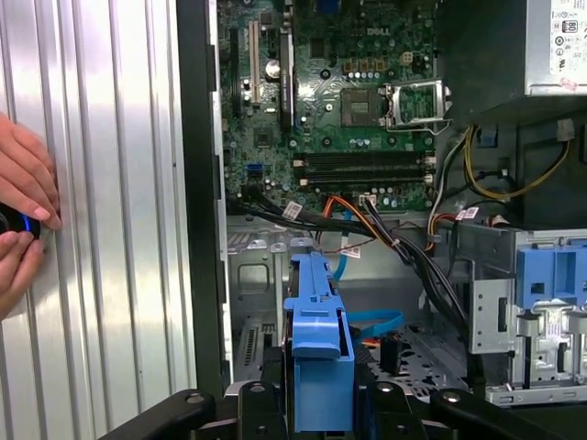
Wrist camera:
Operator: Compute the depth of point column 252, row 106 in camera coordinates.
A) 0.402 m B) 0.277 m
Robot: A
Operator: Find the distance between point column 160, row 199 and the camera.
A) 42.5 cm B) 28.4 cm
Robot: A
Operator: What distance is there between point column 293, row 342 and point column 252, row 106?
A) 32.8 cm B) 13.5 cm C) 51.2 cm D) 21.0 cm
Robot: A
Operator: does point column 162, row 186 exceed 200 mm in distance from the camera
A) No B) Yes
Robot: B
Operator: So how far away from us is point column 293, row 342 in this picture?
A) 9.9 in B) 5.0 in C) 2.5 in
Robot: B
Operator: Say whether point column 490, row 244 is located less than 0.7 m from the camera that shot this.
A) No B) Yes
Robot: B
